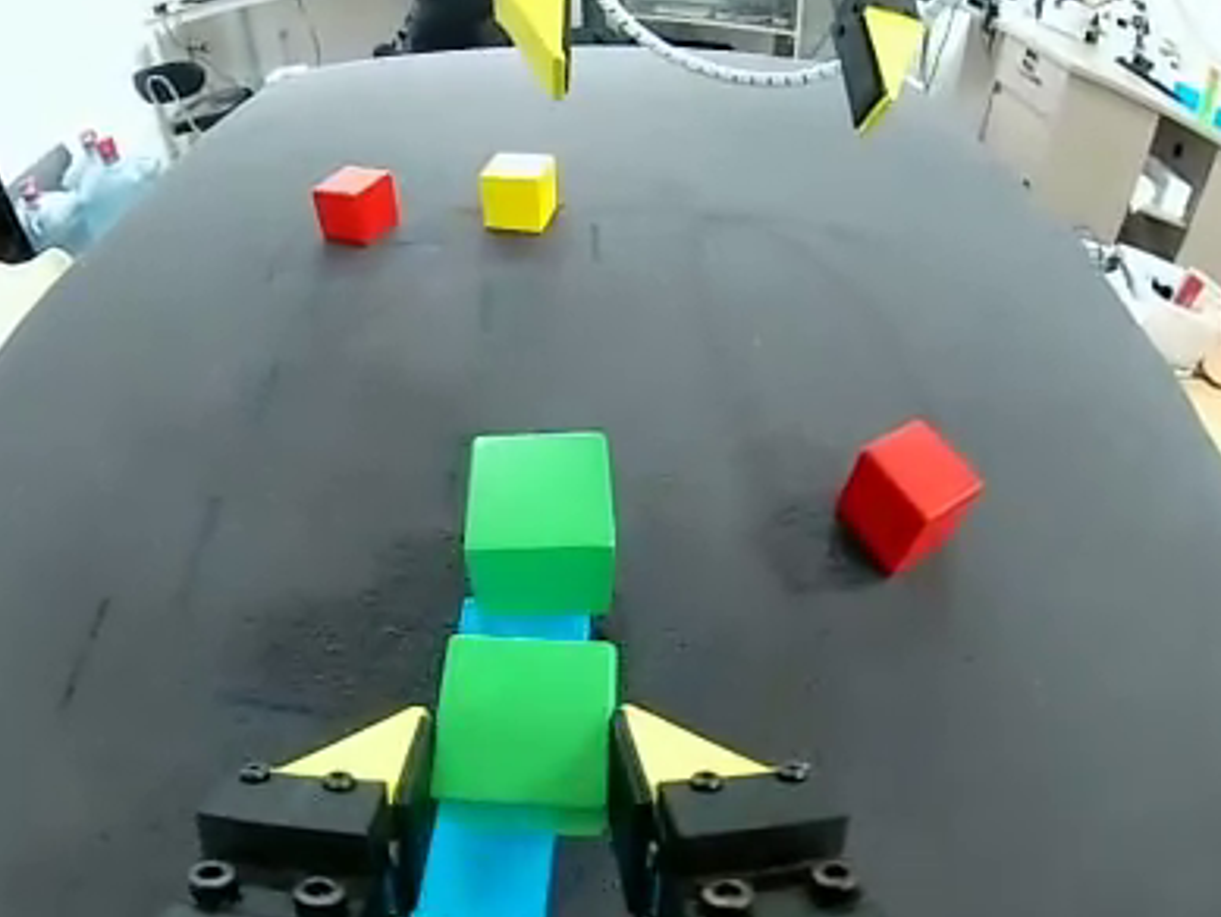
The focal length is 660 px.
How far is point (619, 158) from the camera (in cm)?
37.2
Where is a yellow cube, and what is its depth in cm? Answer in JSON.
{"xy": [522, 183], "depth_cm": 29.6}
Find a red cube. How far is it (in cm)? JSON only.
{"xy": [911, 491], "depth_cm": 16.4}
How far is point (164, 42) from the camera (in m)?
2.06
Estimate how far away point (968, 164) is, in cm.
38.1
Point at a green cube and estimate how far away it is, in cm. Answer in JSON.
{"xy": [541, 500], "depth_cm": 13.6}
